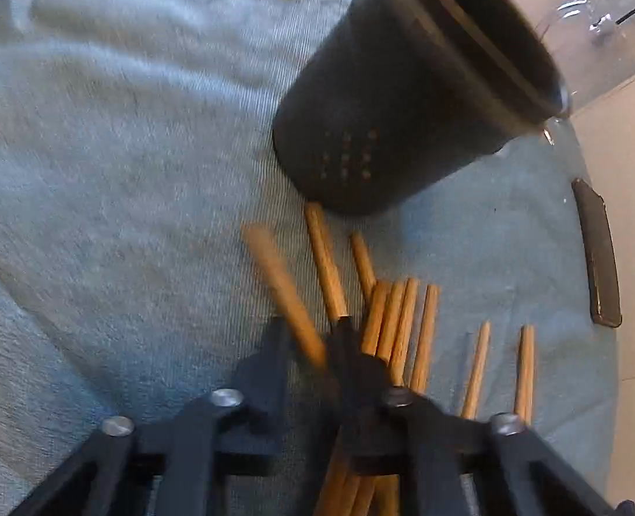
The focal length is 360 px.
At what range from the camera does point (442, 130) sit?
97 millimetres

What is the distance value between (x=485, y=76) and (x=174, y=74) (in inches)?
5.12

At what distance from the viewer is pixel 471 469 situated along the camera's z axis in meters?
0.068

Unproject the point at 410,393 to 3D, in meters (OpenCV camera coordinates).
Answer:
(0.023, 0.035, 0.084)

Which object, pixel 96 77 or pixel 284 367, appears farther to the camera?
pixel 96 77

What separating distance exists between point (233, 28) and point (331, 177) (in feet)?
0.350

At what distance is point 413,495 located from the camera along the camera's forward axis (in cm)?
5.5

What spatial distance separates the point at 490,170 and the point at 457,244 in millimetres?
82

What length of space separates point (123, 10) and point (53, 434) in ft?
0.631

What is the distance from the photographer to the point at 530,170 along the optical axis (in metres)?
0.266

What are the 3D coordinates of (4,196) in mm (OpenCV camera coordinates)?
(-115, -20, 93)

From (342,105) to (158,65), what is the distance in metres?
0.093

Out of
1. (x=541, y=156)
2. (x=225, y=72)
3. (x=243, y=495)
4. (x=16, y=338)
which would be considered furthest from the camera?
(x=541, y=156)

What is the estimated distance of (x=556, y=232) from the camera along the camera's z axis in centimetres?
26.3

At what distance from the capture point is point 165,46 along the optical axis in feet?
0.454

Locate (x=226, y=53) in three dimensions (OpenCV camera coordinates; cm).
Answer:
(-4.5, -10.1, 15.3)

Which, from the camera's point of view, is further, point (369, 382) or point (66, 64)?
point (66, 64)

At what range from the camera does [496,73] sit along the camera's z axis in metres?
0.072

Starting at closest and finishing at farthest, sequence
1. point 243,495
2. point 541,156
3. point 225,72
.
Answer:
point 243,495
point 225,72
point 541,156

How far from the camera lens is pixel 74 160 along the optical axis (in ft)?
0.359

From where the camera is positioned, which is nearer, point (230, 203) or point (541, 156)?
point (230, 203)

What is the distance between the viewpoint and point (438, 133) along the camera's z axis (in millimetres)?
99

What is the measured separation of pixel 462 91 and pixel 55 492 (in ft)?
0.433
